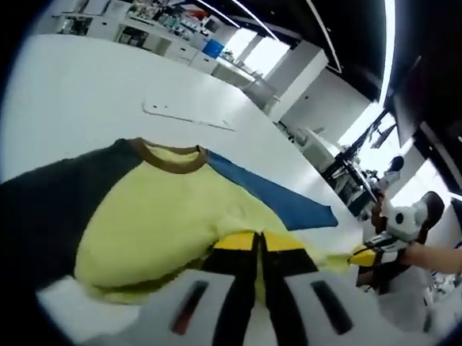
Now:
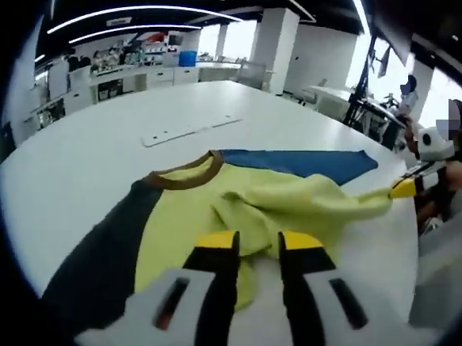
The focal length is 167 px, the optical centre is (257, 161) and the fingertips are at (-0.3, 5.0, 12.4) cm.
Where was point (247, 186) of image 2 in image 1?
[219, 194]
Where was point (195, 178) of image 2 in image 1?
[176, 165]
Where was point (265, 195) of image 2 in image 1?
[233, 210]
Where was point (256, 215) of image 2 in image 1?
[219, 226]
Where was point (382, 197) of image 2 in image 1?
[343, 260]
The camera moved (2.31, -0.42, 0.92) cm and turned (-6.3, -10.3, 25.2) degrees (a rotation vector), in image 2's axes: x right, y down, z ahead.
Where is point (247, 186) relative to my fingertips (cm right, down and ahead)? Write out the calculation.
In image 1: (219, 194)
Lens distortion: small
With the camera's turn undone = (219, 194) rotated by (6.3, 10.3, -25.2) degrees = (262, 182)
Parallax in x = 262 - 247 = 15 px
Pixels from centre = 262 - 257 = 5 px
Depth = (focal length * move right - pixels from centre * move ahead) / parallax = (167 * 2.31 - 5 * 0.92) / 15 = (385.77 - 4.6) / 15 = 381.17 / 15 = 25.4 cm
Right of the camera = (x - centre x) * depth / focal length = (247 - 257) * 25.4 / 167 = -1.5 cm
Down from the camera = (y - centre y) * depth / focal length = (186 - 161) * 25.4 / 167 = 3.8 cm
Offset = (right, down, depth) - fingertips = (-1.5, 3.8, 25.4) - (-0.3, 5.0, 12.4) = (-1.2, -1.2, 13.0) cm
Between the fingers? no
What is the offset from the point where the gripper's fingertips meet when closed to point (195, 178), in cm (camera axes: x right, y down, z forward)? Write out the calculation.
In image 1: (176, 165)
Lens distortion: too large to triangulate
Depth ≈ 25.5 cm
Right of the camera ≈ -10.0 cm
Down from the camera ≈ 2.7 cm
Offset = (right, down, depth) - fingertips = (-10.0, 2.7, 25.5) - (-0.3, 5.0, 12.4) = (-9.7, -2.3, 13.1) cm
Between the fingers? no
